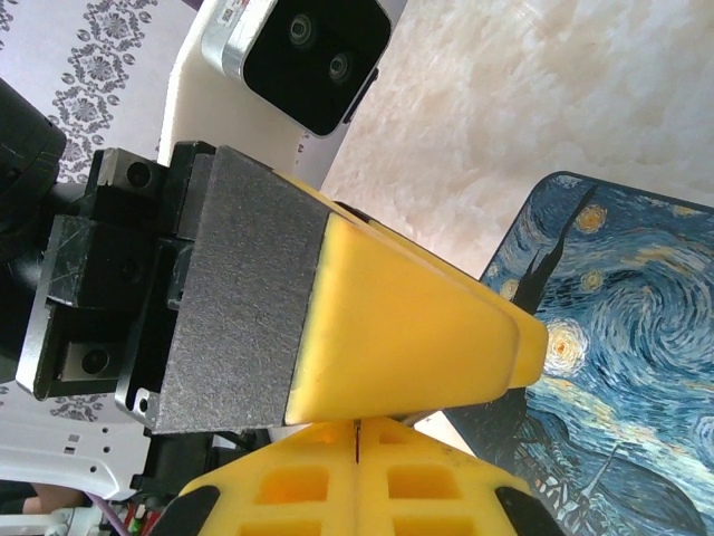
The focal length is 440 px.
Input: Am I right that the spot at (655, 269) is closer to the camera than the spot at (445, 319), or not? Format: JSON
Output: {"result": false}
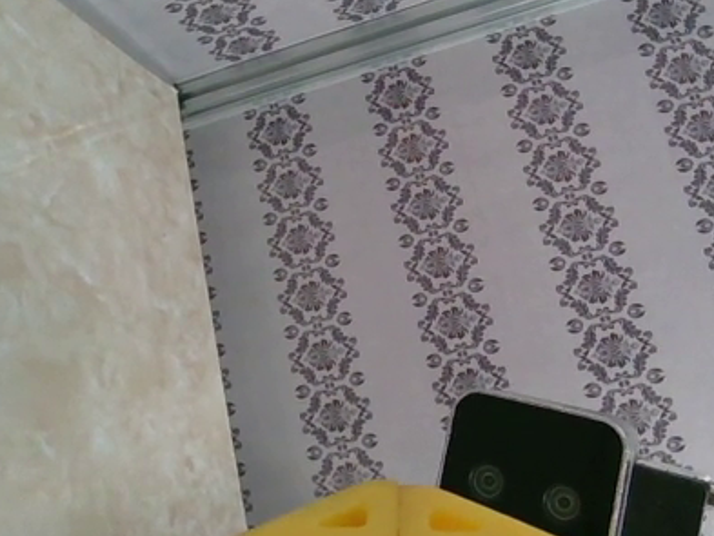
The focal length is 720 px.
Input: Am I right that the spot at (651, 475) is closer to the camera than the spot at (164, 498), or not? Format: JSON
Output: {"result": true}
